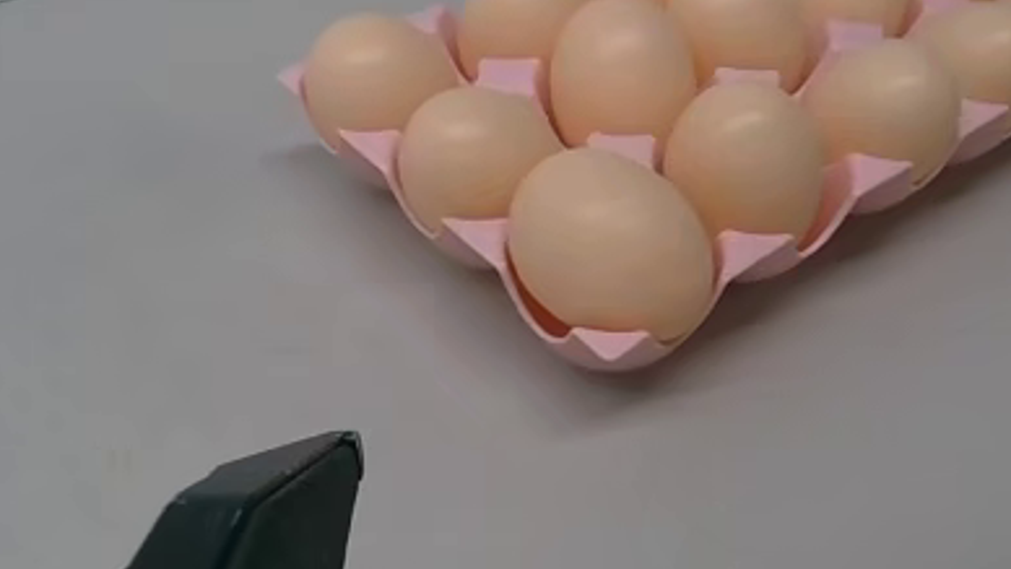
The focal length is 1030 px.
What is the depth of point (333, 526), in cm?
9.4
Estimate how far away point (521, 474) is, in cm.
22.2
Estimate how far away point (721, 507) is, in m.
0.219
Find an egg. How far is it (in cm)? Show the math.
Location: (609, 250)
Edge pixels: (507, 224), (712, 258)
Size in the image = sqrt((712 - 507)^2 + (258 - 224)^2) = 208 px
Actual size: about 4.6 cm
Depth = focal length * actual size / size in the image = 1030 * 4.6 / 208 = 22.8 cm
